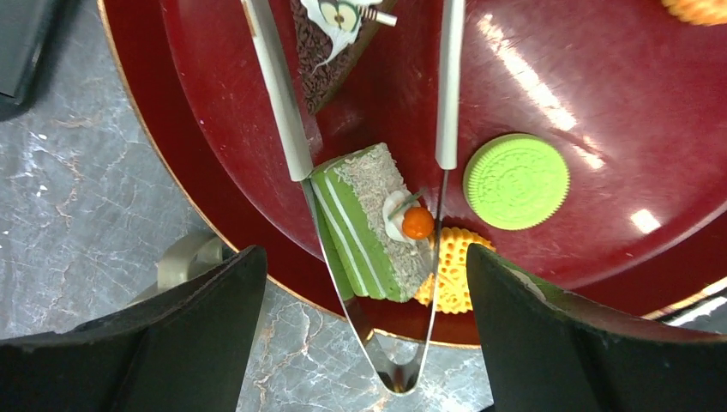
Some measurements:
> With sorted(objs, key=lambda o: o.x), would the green round appear after or before a detection at the image's centre column?
A. before
B. after
B
> If this photo were flipped left to right, which half would the green round appear in, left or right?
A. right
B. left
B
